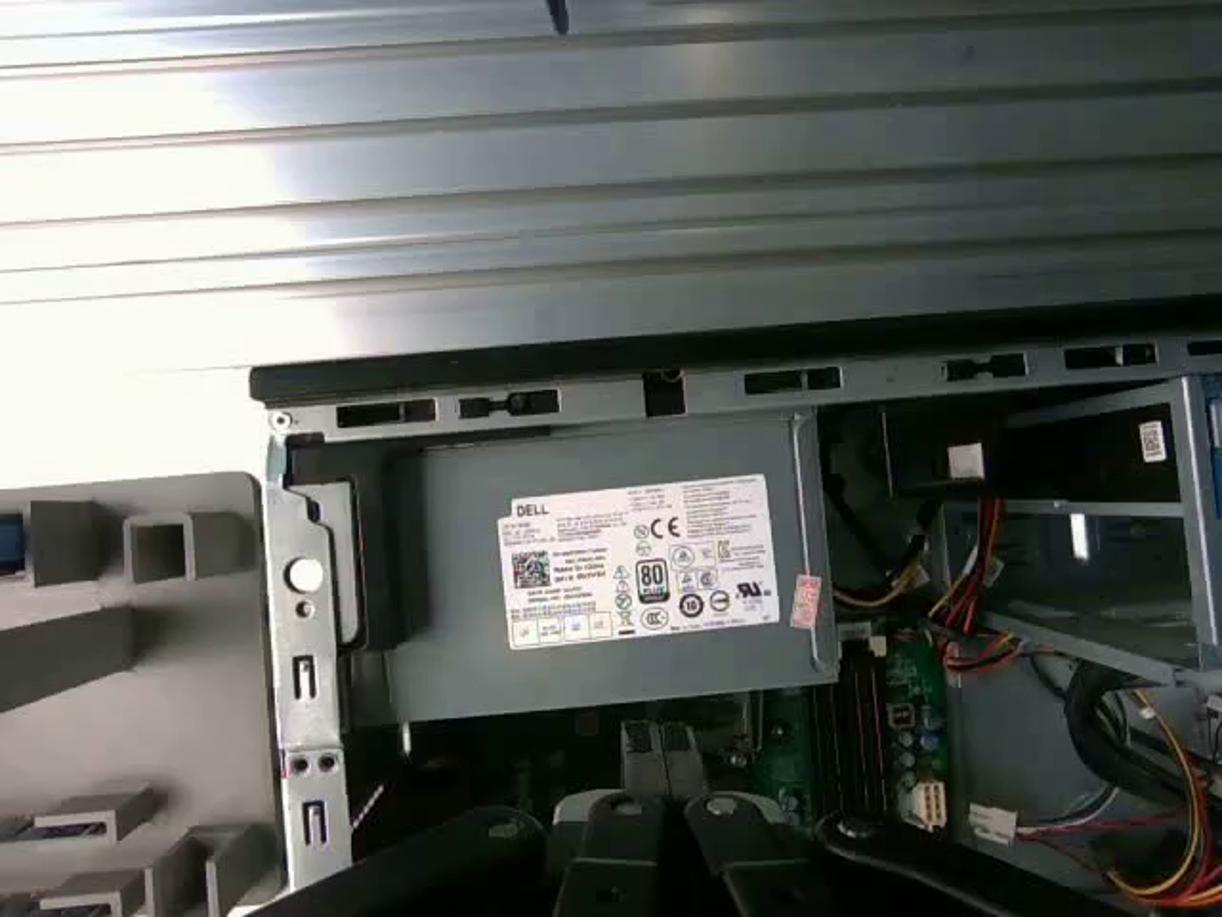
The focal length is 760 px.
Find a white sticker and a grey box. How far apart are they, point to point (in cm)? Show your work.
White sticker: pixel (655, 558), depth ≈ 21.6 cm
Grey box: pixel (455, 669), depth ≈ 21.3 cm
Difference across the image ≈ 6.5 cm
Depth difference = 21.6 - 21.3 = 0.3 cm
Distance = √(difference across the image² + depth difference²) = √(6.5² + 0.3²) = 6.5 cm
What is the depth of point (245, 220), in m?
0.38
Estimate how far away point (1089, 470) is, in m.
0.27
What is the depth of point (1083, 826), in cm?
36.2
